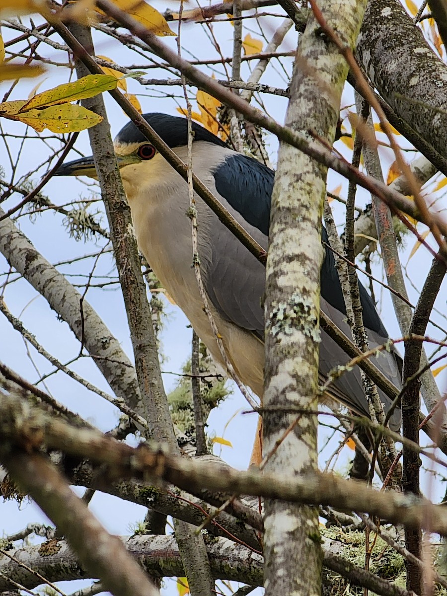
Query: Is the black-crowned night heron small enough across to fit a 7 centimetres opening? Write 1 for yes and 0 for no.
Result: 0
